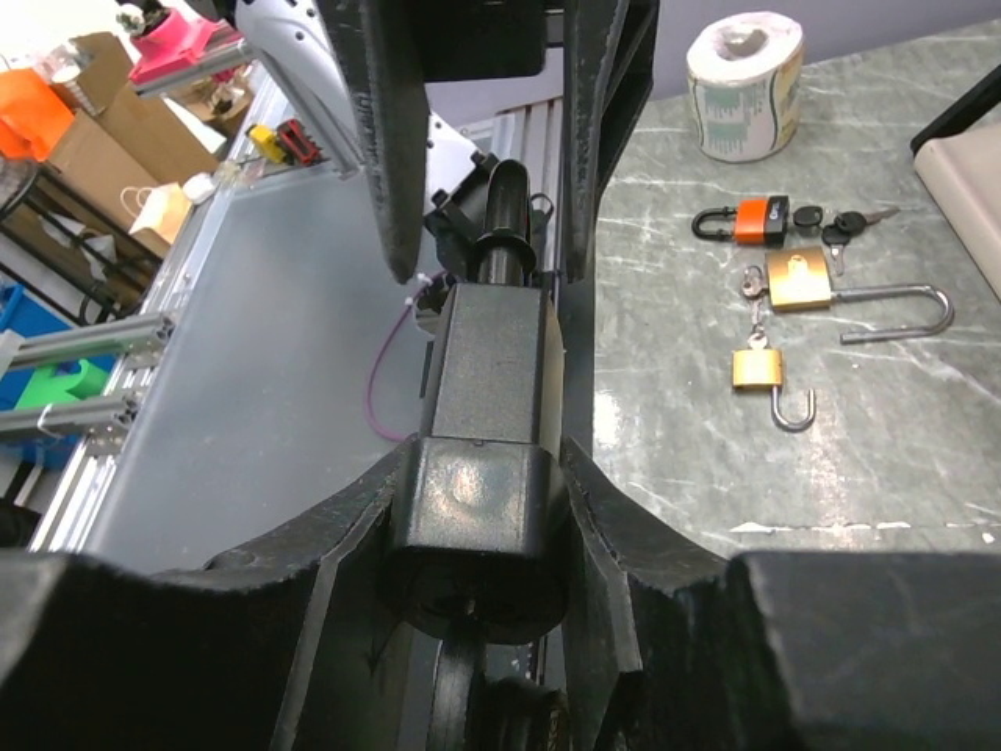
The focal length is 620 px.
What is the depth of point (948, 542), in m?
0.388
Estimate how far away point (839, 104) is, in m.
0.612
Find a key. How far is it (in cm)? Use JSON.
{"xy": [853, 222], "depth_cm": 52.5}
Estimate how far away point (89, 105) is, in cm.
211.6
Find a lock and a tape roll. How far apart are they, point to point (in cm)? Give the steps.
Lock: at (798, 273), depth: about 51.4 cm
Tape roll: at (745, 58), depth: about 55.0 cm
Difference across the image: about 20.2 cm
Depth difference = 55.0 - 51.4 = 3.6 cm
Distance = sqrt(difference across the image^2 + depth difference^2) = sqrt(20.2^2 + 3.6^2) = 20.5 cm
